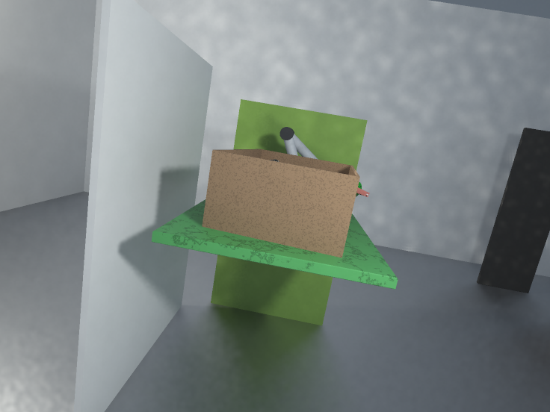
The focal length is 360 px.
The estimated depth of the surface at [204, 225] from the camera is 1015 mm.
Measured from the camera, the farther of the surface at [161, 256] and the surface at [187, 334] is the surface at [187, 334].
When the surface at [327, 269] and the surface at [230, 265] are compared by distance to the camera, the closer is the surface at [327, 269].
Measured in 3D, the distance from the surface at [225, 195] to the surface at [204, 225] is 109 mm.
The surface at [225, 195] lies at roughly 989 mm from the camera.
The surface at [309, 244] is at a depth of 968 mm.
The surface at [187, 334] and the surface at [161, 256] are 469 mm apart.
